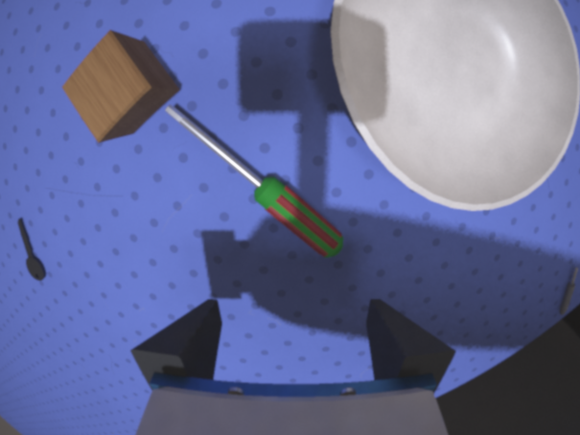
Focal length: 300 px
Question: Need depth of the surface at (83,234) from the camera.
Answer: 6.5 inches

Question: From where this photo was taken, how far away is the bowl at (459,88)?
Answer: 5.0 inches

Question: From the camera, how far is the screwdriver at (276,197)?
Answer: 5.5 inches

